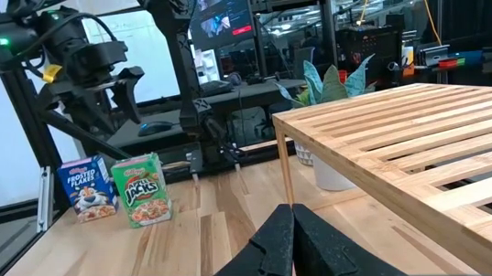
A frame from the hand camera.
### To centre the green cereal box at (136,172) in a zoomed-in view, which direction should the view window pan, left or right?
left

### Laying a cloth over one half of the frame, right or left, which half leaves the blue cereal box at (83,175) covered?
left

